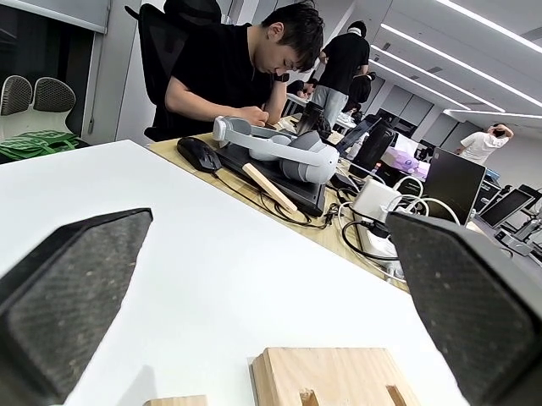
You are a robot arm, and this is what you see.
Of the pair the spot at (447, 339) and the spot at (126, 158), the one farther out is the spot at (126, 158).
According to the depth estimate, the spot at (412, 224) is 3 inches from the camera.
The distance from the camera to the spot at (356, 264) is 17 inches.
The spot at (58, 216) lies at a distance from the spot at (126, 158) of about 6 inches.
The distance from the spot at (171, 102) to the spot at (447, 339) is 37 inches.
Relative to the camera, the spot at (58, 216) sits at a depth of 10 inches.
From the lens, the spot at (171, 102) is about 33 inches away.
